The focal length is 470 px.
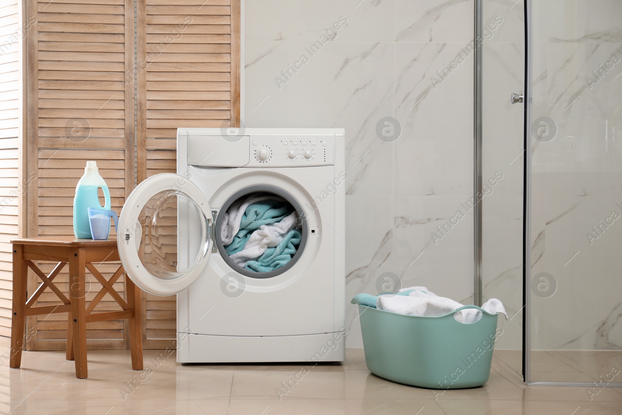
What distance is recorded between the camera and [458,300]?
7.27 feet

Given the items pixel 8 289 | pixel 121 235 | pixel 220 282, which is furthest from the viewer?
pixel 8 289

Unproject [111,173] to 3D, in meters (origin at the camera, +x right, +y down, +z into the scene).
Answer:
(-0.91, -0.16, 2.12)

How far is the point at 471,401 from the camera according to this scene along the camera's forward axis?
1531 millimetres

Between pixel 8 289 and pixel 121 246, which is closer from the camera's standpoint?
pixel 121 246

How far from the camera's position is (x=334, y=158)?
75.0 inches

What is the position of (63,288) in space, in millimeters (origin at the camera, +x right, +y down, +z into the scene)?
(-1129, 371, 2127)

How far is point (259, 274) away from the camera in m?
1.85

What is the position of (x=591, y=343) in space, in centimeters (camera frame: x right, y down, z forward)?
(98, 47, 163)

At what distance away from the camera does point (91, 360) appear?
195cm

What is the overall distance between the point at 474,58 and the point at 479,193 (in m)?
0.65

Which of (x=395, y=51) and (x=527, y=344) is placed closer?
(x=527, y=344)

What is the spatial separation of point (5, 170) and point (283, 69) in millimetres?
1373

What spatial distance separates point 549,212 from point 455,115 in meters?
0.73

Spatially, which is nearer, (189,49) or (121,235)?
(121,235)

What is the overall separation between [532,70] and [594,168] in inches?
16.3

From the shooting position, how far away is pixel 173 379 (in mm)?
1711

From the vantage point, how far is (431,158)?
2227mm

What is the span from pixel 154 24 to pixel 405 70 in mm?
1185

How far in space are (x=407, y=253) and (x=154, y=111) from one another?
4.44 ft

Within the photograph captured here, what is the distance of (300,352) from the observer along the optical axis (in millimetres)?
1860

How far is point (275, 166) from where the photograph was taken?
187 centimetres

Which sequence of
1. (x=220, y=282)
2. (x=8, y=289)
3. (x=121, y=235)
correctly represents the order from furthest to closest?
(x=8, y=289)
(x=220, y=282)
(x=121, y=235)
